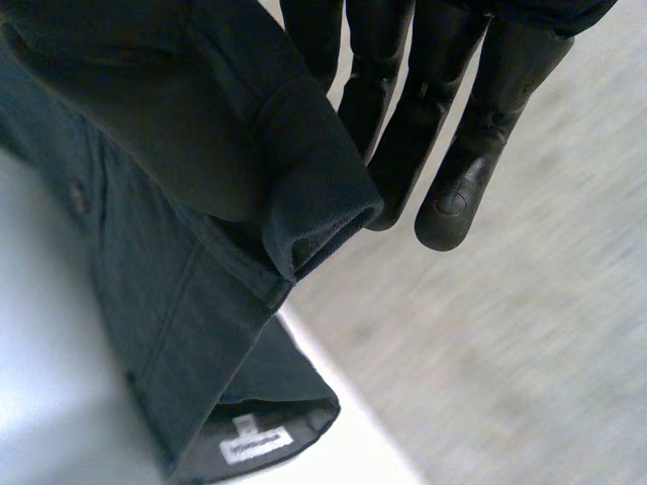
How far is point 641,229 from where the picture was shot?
0.456 metres

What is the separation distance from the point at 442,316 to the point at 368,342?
4.03 inches

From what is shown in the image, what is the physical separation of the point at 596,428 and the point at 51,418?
537mm

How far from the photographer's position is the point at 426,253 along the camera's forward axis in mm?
525

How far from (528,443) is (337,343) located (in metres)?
0.257

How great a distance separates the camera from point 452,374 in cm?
50.0

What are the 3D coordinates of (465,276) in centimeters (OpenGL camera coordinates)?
(18.6, -4.7, -50.8)

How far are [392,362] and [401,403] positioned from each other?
0.175ft

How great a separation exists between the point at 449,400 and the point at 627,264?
0.864ft

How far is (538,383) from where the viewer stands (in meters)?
0.471

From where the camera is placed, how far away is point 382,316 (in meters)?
0.533

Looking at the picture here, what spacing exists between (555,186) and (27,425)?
560 mm

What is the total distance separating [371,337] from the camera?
535 millimetres

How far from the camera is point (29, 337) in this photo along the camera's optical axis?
28.2cm

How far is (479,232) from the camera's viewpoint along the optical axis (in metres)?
0.508

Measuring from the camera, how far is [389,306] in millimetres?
531

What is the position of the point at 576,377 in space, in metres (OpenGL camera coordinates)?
(0.300, -0.161, -0.460)

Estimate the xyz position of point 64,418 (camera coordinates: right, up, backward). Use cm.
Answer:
(-17.1, -12.0, -26.3)
